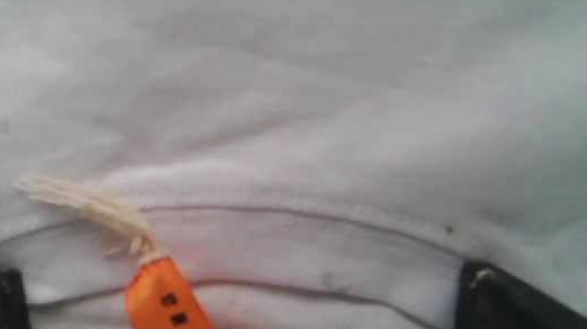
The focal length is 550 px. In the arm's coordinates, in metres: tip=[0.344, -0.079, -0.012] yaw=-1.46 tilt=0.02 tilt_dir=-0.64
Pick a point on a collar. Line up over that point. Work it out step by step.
Collar: pixel (327, 243)
Going straight down, the gripper lands at: (241, 299)
Offset right in the picture ≈ 0.019 m
Offset up in the picture ≈ 0.014 m
Picture right, in the arm's axes = (cos(yaw), sin(yaw)) = (cos(-1.46), sin(-1.46)) = (0.111, -0.994)
Picture up, in the arm's axes = (-sin(yaw), cos(yaw)) = (0.994, 0.111)
Move = offset right × picture right + offset up × picture up = 0.019 × (0.111, -0.994) + 0.014 × (0.994, 0.111) = (0.016, -0.017) m
Goal = tip + move = (0.344, -0.079) + (0.016, -0.017) = (0.360, -0.096) m
Distance to move = √(0.016² + (-0.017)²) = 0.023 m
Already lined up (within 0.02 m)? 0.023 ≥ 0.02, so no
